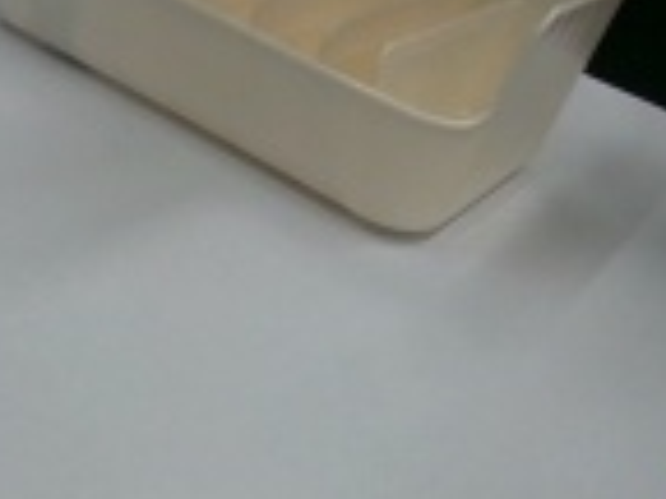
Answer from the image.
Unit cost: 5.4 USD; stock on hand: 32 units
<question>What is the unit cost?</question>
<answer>5.4 USD</answer>
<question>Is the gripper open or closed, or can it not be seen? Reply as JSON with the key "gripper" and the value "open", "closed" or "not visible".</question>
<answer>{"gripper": "not visible"}</answer>
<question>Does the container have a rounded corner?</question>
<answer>Yes, the container has a rounded corner.</answer>
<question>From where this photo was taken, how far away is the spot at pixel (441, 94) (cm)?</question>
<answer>37.9 centimetres.</answer>
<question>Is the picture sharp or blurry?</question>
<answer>Blurry</answer>
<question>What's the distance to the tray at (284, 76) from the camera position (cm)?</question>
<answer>34.8 centimetres.</answer>
